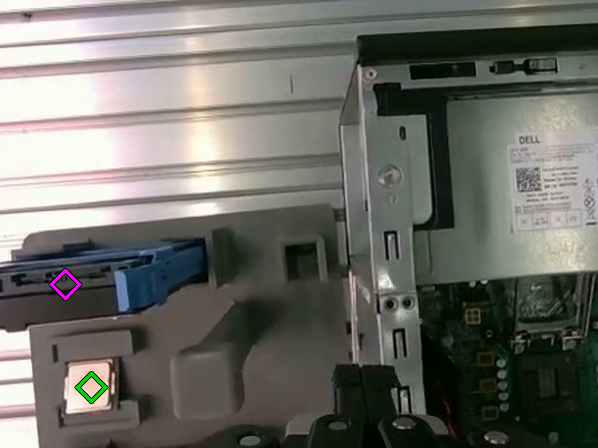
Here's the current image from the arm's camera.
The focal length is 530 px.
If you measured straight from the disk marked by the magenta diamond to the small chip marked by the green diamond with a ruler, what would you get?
0.170 meters.
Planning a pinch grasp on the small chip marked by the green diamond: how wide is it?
0.034 meters.
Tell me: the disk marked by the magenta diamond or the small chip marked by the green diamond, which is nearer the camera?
The disk.
